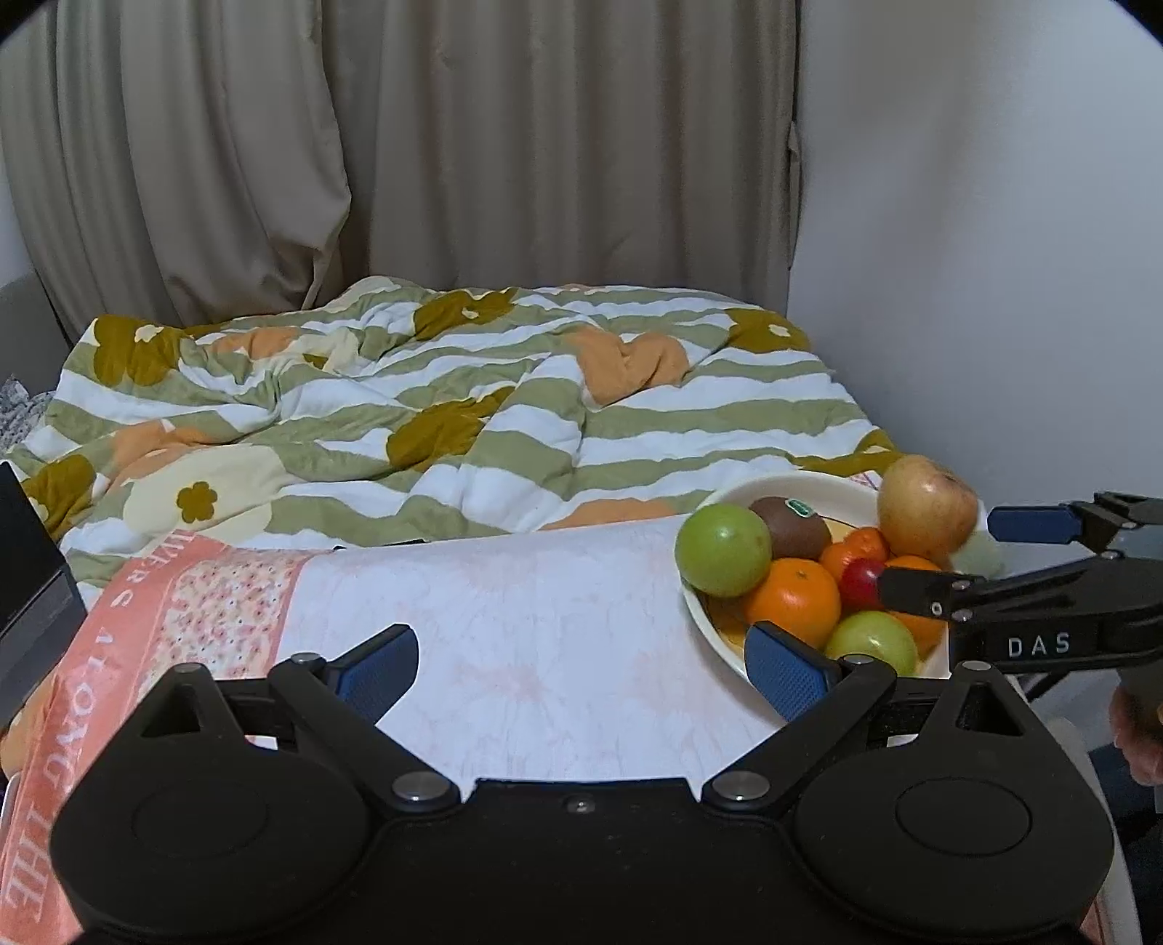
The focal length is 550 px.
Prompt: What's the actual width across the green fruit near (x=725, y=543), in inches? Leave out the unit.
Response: 2.1

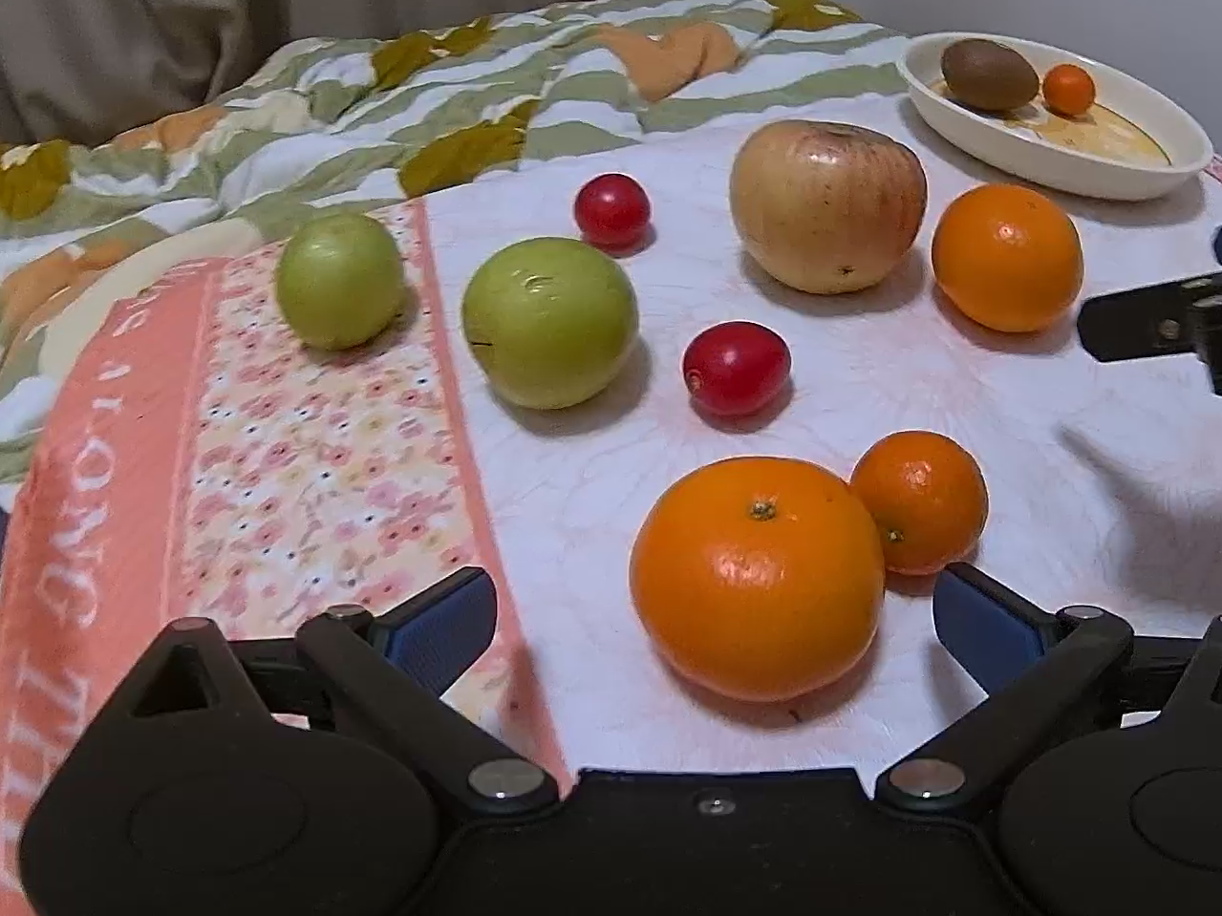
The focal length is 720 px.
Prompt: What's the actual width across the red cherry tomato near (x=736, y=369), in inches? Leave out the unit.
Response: 1.3

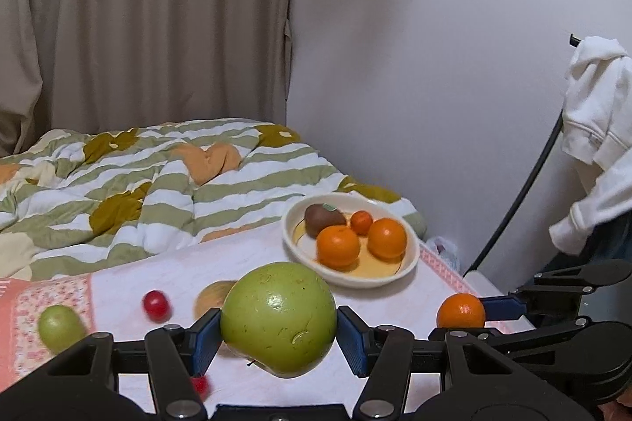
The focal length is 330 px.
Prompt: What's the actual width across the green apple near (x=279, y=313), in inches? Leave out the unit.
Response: 1.9

